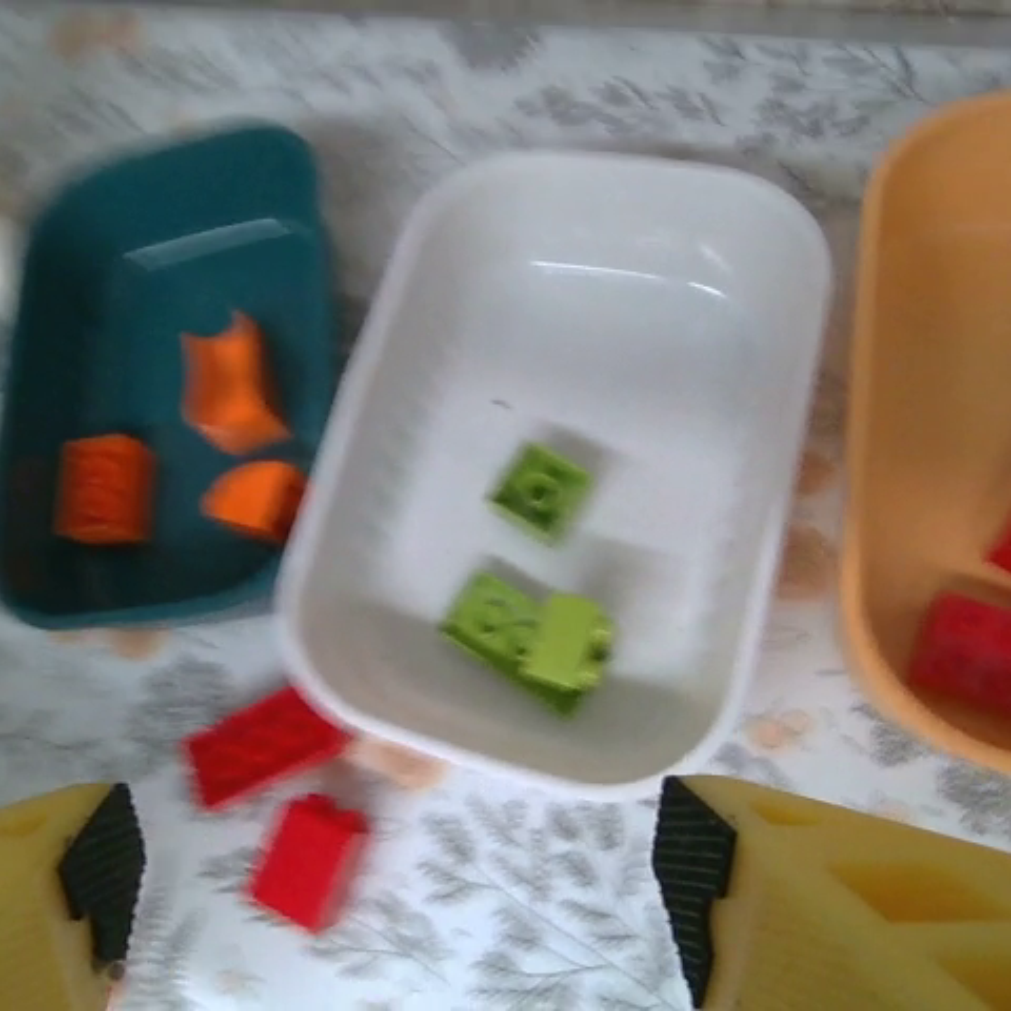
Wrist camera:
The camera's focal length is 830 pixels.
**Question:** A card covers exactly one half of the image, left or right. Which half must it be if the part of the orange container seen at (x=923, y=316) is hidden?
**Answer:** right

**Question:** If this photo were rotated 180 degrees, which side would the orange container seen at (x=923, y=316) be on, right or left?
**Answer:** left

